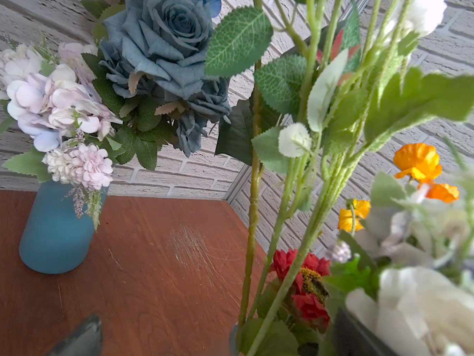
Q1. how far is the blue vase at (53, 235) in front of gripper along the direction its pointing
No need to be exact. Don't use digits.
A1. nine inches

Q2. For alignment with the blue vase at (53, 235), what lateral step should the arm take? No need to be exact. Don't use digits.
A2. nine inches left

